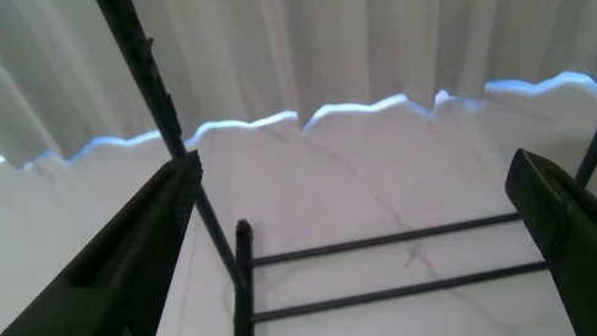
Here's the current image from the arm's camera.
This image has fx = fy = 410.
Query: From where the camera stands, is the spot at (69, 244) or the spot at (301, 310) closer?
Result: the spot at (301, 310)
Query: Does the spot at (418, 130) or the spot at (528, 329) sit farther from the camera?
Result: the spot at (418, 130)
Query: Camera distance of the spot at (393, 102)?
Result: 1.36m
